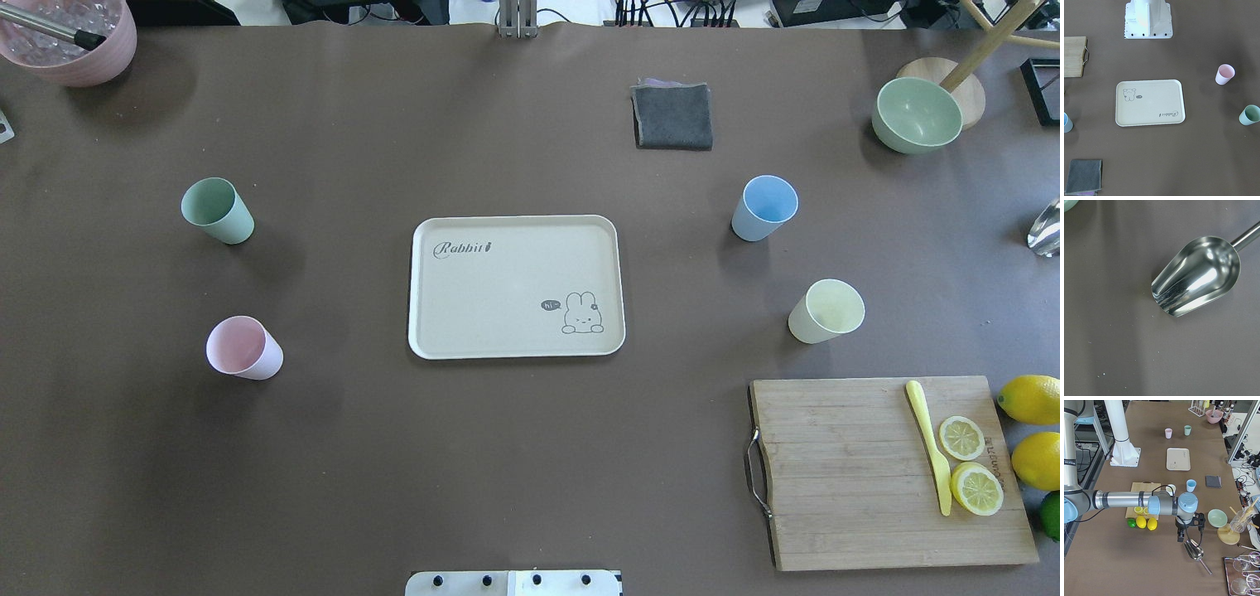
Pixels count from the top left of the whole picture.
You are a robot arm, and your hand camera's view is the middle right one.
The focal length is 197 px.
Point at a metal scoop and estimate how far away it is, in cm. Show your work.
Position in the image: (1198, 276)
Edge pixels: (1203, 236), (1239, 272)
Span in pixels = √((1239 − 1203)² + (272 − 236)²) = 51 px
True span ≈ 7.7 cm
Depth = focal length × true span ÷ span in pixels = 197 × 7.7 ÷ 51 = 29.7 cm
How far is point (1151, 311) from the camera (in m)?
0.342
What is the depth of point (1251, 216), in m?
0.338
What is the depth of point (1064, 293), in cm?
34.3
